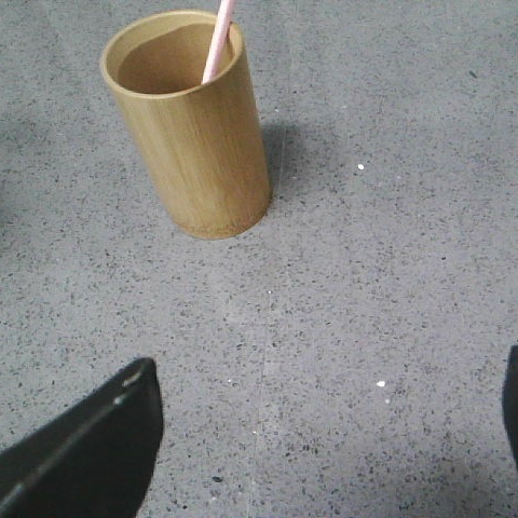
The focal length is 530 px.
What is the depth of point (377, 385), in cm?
31.9
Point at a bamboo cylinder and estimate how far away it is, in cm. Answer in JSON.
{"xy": [194, 130], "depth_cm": 29.8}
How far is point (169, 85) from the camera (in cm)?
34.8
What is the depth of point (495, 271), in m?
0.363
